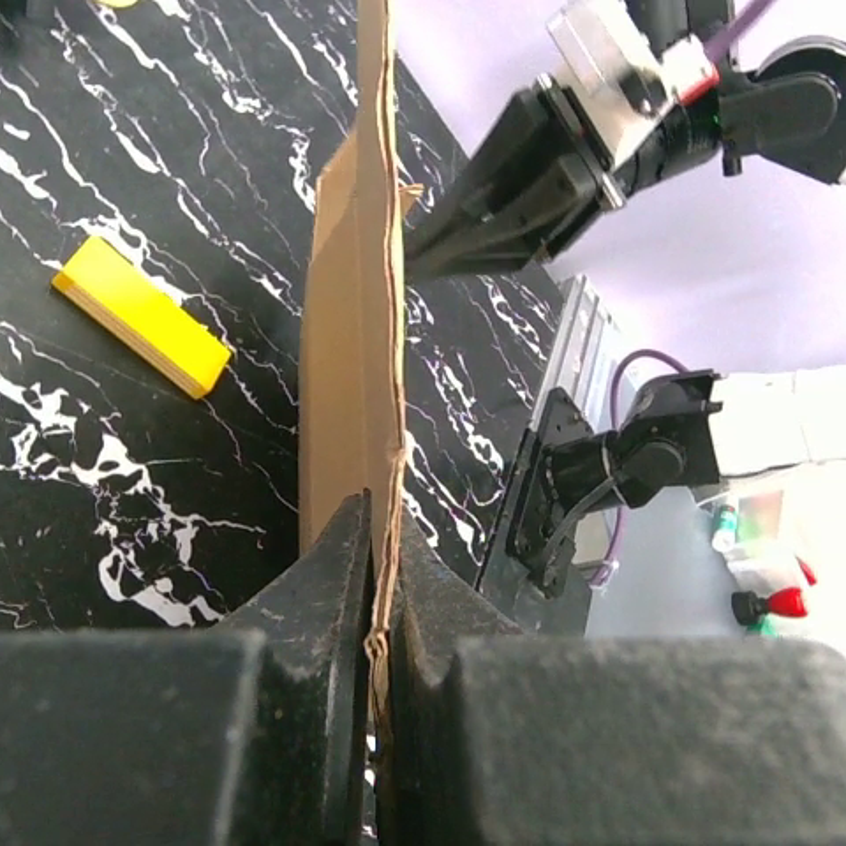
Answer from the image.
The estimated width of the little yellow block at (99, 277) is 30 millimeters.
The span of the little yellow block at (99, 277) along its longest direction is 86 millimeters.
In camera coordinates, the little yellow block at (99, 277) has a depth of 319 millimeters.
